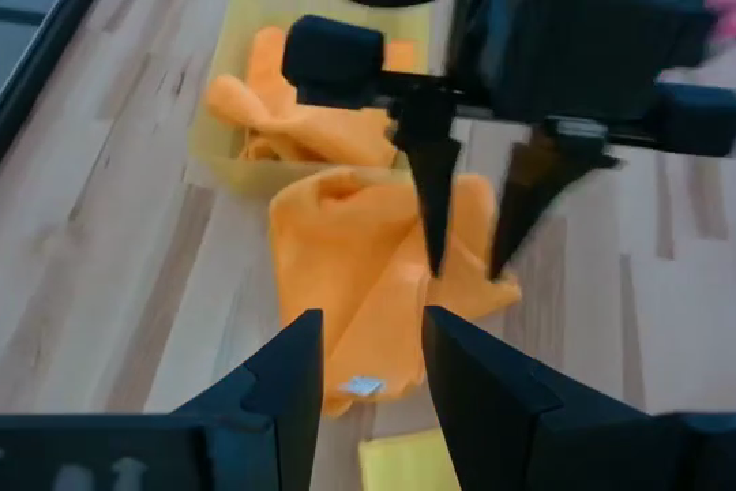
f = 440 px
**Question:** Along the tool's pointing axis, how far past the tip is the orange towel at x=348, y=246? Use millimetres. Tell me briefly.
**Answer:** That'd be 228mm.

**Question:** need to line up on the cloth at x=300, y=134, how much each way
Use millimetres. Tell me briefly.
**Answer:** Translate 35mm to the left and 22mm up.

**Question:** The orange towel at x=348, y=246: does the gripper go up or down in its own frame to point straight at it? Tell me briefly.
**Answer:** The gripper should go down.

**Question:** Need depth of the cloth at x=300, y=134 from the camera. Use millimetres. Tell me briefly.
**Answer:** Looks like 354mm.

